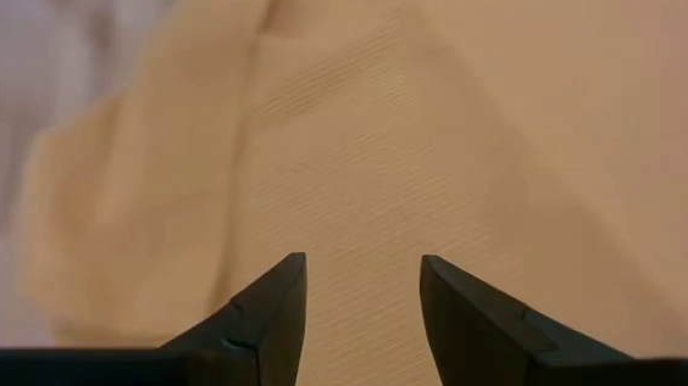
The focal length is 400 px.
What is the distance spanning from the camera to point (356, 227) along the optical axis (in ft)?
0.650

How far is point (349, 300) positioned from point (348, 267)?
1.6 cm

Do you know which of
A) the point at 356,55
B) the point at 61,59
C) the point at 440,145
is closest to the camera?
the point at 440,145

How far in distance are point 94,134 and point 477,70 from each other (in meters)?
0.247

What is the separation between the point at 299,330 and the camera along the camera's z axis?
0.290 ft

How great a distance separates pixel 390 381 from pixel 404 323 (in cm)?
2.5

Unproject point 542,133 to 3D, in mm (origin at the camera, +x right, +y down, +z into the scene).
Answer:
(100, -30, 203)

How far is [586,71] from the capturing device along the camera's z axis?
0.703 ft

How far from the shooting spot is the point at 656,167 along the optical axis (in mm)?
186

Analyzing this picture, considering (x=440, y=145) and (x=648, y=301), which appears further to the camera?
(x=440, y=145)

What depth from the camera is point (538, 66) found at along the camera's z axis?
0.724 feet

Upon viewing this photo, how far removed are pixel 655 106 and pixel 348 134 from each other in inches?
6.01

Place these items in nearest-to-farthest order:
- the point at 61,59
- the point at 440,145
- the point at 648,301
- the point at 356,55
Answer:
the point at 648,301
the point at 440,145
the point at 356,55
the point at 61,59

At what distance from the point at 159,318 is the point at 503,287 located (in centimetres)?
16.6

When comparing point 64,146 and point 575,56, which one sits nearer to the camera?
point 575,56

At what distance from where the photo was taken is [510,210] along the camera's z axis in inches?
7.42

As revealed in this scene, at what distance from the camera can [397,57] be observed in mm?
241

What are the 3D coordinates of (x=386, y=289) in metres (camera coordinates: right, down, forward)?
(0.019, 0.044, 0.182)

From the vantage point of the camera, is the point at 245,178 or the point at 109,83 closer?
the point at 245,178

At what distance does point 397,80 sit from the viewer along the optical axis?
0.765 ft

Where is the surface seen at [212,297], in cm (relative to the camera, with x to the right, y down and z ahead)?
(-6.6, 5.3, 19.5)

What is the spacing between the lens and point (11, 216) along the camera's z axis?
9.57 inches

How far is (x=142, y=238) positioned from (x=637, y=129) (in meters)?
0.262
